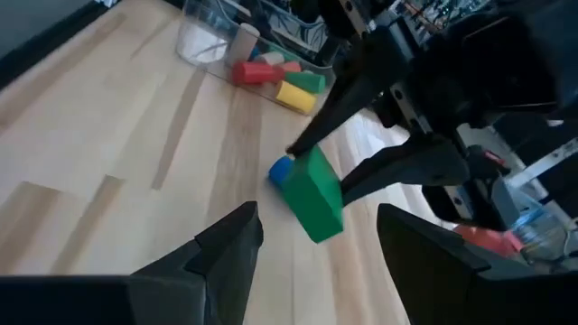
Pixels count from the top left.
The direct distance between the green block near x=310, y=81 and the red block near x=251, y=72 works out to 9.3 cm.
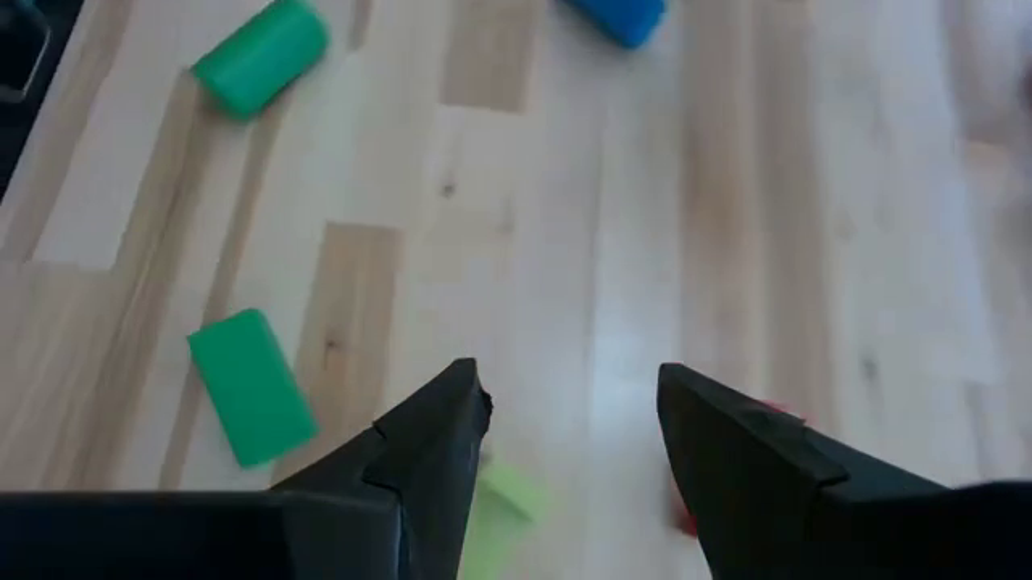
The direct distance between the green cylinder near x=274, y=49 and the green block near x=260, y=401 works out to 16.3 cm.
